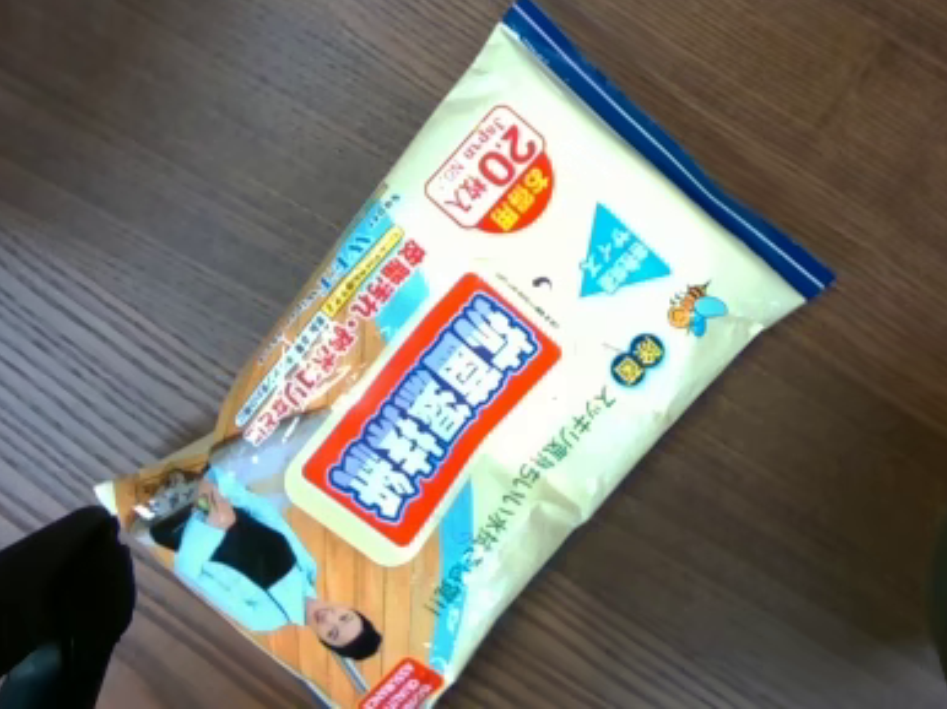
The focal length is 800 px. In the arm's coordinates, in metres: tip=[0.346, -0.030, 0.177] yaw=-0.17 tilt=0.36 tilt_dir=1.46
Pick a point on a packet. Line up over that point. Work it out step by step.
Packet: at (545, 283)
Spot straight below the gripper: (536, 326)
Gap right in the picture ≈ 0.003 m
Gap up in the picture ≈ 0.014 m
Picture right, in the arm's axes = (cos(yaw), sin(yaw)) = (cos(-0.17), sin(-0.17)) = (0.986, -0.169)
Picture up, in the arm's axes = (-sin(yaw), cos(yaw)) = (0.169, 0.986)
Move = gap right × picture right + gap up × picture up = 0.003 × (0.986, -0.169) + 0.014 × (0.169, 0.986) = (0.005, 0.013) m
Goal = tip + move = (0.346, -0.030) + (0.005, 0.013) = (0.351, -0.017) m
Distance to move = √(0.005² + 0.013²) = 0.014 m
Lined up already (within 0.02 m)? 0.014 < 0.02, so yes
